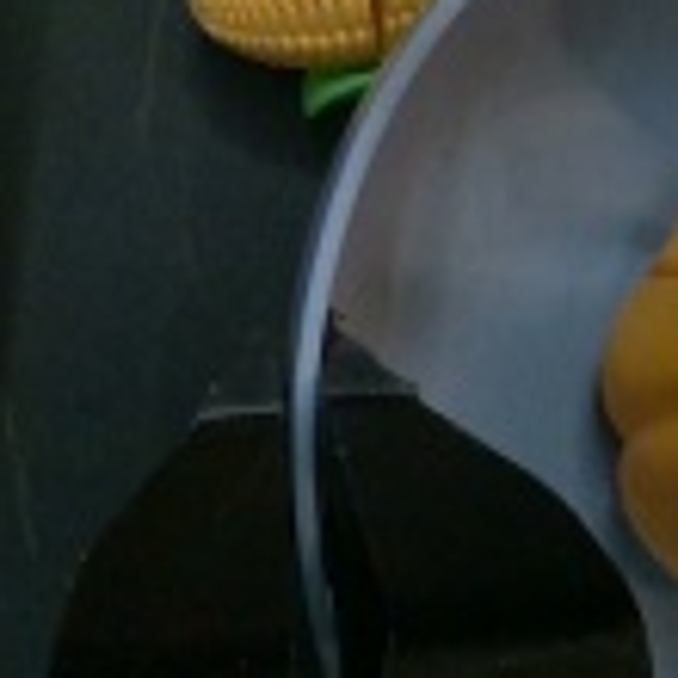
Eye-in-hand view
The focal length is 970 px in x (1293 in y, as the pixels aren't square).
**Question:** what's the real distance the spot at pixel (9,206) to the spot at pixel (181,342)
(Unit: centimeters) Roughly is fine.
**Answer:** My estimate is 5 centimeters.

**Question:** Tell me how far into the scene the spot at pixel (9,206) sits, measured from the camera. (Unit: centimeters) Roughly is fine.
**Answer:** Around 22 centimeters.

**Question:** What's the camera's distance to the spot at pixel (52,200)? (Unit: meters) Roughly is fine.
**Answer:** The spot at pixel (52,200) sits about 0.22 meters away.

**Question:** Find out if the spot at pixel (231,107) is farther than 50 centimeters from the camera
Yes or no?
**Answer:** No

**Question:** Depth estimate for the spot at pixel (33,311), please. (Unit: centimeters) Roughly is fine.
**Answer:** Looks like 22 centimeters.

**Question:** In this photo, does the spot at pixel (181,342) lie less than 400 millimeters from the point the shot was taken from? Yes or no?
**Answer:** Yes

